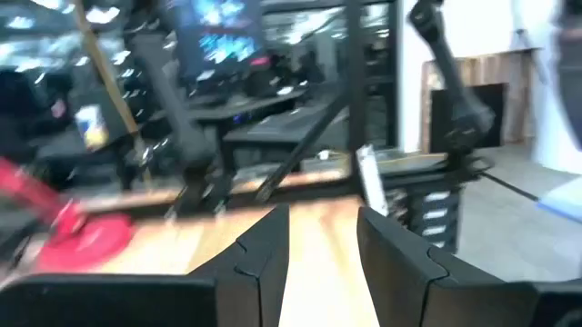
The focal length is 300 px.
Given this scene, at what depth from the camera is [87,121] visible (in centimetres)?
184.7

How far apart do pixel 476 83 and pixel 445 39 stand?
10.228 feet

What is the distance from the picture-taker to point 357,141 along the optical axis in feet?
2.00

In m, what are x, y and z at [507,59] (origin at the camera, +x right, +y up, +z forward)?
(2.251, 1.125, 3.061)

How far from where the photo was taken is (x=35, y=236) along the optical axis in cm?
61.1

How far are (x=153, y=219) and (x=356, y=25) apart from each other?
0.58m

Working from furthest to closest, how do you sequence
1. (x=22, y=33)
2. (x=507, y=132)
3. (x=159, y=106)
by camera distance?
1. (x=507, y=132)
2. (x=22, y=33)
3. (x=159, y=106)

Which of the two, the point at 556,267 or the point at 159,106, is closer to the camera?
the point at 159,106

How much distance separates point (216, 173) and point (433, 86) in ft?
10.21

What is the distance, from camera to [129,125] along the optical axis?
2.17 m

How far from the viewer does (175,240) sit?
0.56m

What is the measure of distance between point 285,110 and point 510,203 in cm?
190.5

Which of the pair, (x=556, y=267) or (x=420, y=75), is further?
(x=420, y=75)

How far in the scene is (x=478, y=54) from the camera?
306.6 centimetres

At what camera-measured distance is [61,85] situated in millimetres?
2401

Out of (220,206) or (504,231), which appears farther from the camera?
(504,231)

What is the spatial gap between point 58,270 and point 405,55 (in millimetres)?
3394

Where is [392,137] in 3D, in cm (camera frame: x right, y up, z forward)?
(118.9, 34.7, 354.6)

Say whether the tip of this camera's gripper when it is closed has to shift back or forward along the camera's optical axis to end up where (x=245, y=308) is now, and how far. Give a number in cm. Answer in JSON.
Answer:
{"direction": "back", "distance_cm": 6.0}

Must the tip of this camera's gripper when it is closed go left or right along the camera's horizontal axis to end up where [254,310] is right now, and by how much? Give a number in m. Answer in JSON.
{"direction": "left", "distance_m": 0.018}

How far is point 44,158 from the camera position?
1.87 meters

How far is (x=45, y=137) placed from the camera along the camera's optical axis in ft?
7.24

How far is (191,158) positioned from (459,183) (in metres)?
0.59

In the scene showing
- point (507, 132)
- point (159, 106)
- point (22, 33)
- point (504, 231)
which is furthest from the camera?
point (507, 132)

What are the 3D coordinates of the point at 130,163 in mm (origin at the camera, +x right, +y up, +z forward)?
(-1241, 18, 2224)

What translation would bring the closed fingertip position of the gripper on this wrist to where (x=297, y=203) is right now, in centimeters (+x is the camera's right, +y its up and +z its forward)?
(-0.1, -6.4, 54.4)

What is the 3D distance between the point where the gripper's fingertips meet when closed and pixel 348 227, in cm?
45.7
